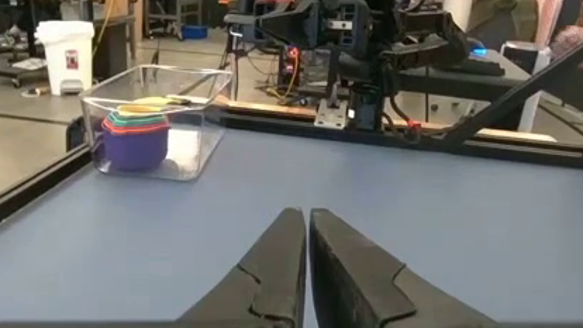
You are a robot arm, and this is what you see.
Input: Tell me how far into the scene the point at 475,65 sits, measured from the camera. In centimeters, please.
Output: 109.5
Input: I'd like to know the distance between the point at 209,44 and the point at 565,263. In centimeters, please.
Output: 553.7
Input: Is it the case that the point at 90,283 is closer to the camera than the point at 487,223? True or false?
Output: True
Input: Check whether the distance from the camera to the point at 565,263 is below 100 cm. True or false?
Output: True
